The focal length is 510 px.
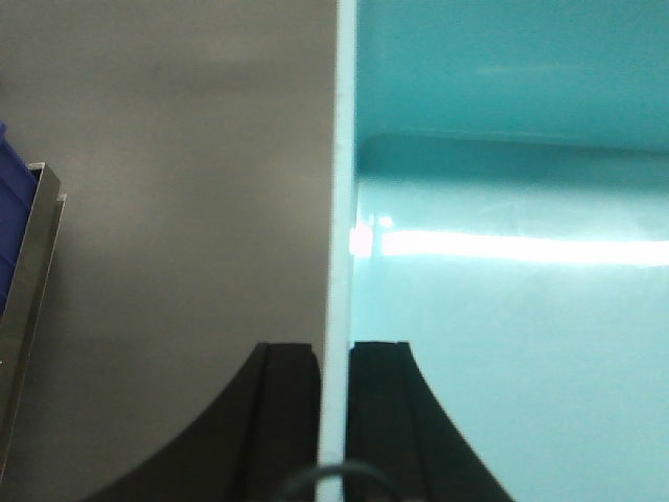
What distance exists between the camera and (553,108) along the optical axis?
0.732 feet

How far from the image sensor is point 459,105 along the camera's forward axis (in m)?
0.23

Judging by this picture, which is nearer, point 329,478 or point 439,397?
point 329,478

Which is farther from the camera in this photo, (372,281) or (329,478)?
(372,281)

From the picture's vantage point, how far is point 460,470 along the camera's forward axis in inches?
2.87

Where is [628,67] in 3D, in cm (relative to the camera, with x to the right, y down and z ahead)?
(12.6, -6.6, 21.3)

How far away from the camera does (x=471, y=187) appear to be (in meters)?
0.22

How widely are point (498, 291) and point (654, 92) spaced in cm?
10.9

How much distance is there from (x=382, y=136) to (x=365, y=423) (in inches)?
6.73

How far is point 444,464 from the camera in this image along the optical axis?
74 mm

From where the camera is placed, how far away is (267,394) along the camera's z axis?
0.298ft

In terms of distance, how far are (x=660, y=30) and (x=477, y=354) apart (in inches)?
5.49

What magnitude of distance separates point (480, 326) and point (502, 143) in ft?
0.27

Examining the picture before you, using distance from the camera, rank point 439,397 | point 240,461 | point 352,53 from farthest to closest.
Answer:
point 439,397
point 352,53
point 240,461

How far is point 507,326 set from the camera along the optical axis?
201 millimetres

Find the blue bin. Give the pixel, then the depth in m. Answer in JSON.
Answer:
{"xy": [503, 313], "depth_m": 0.203}

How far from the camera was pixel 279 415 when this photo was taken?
8.6 centimetres

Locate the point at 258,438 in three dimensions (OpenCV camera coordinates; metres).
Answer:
(-0.010, 0.033, 0.081)
